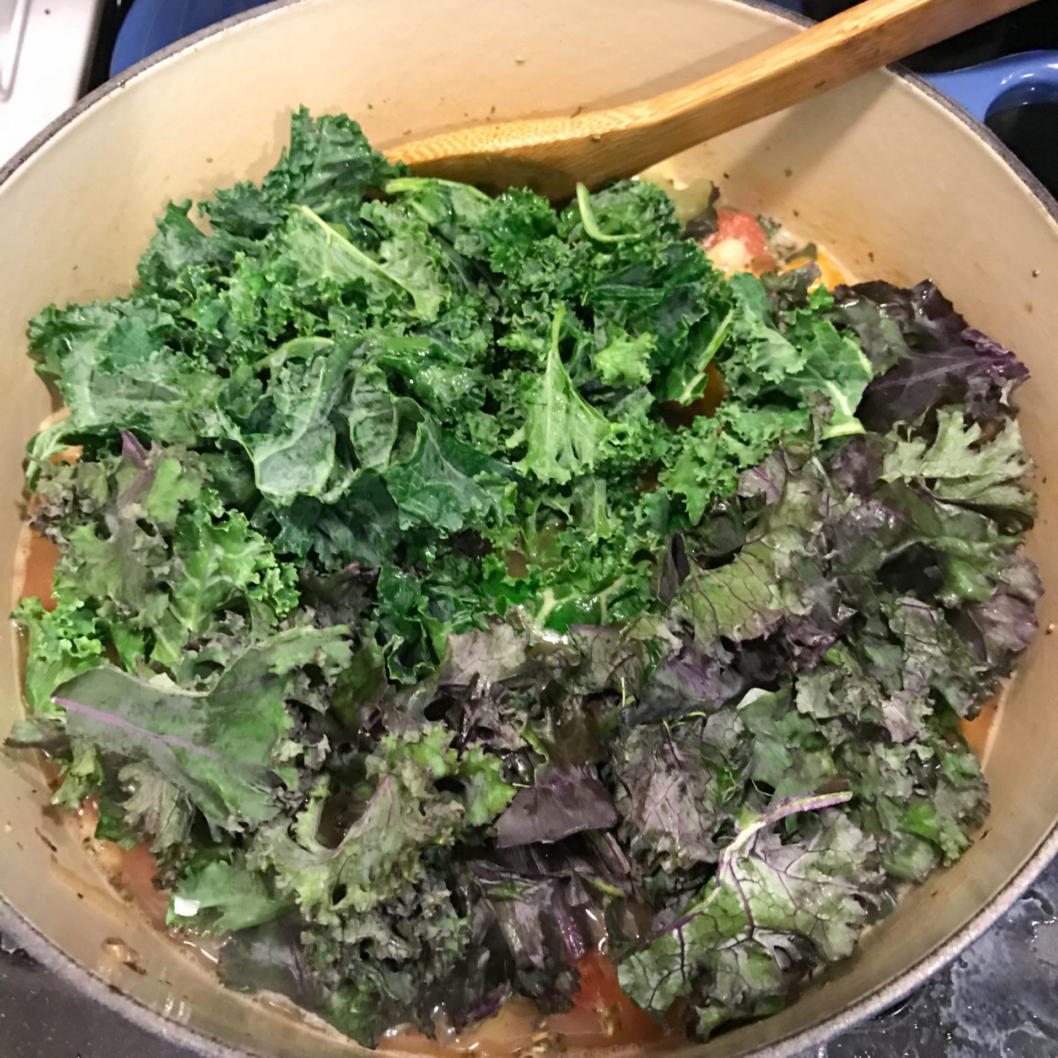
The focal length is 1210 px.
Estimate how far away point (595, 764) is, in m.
0.283
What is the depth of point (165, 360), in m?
0.300
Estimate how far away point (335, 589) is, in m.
0.292
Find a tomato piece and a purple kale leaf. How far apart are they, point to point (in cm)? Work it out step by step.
Tomato piece: at (744, 236), depth ≈ 35.8 cm
Purple kale leaf: at (926, 357), depth ≈ 32.0 cm
Gap in the image plane ≈ 5.8 cm
Depth gap = 35.8 - 32.0 = 3.8 cm
Straight-line distance = √(gap in the image plane² + depth gap²) = √(5.8² + 3.8²) = 6.9 cm
